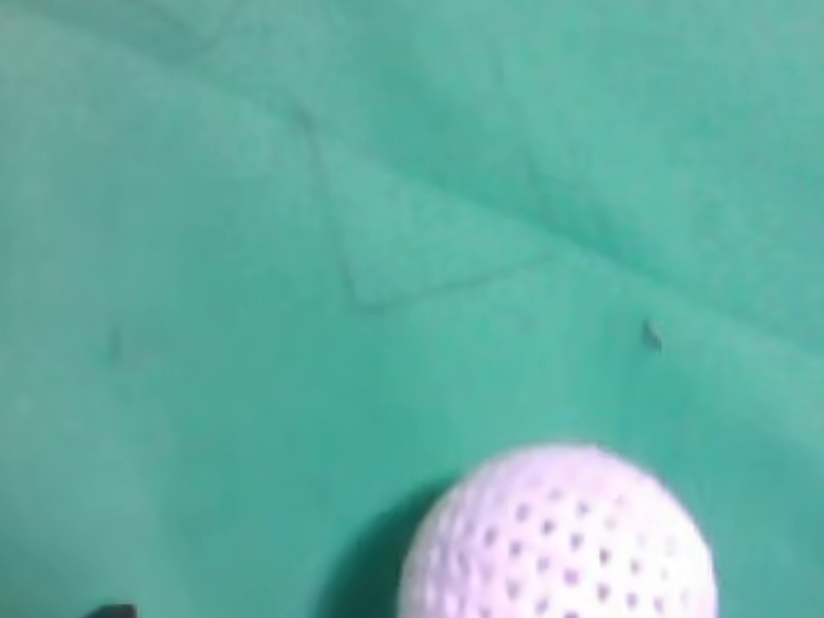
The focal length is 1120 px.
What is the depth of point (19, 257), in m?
0.180
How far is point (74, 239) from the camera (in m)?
0.179
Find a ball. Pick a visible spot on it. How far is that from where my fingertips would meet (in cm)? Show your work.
Where the fingertips would meet: pixel (502, 597), depth: about 12.1 cm
Ball: pixel (561, 612), depth: about 13.7 cm
Ahead = object depth - fingertip depth = 13.7 - 12.1 = 1.6 cm
Right of the fingertips: about 0.7 cm
Down from the fingertips: about 0.5 cm
Straight-line distance = sqrt(ahead^2 + right^2 + down^2) = sqrt(1.6^2 + 0.7^2 + 0.5^2) = 1.8 cm
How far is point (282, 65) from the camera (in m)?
0.178
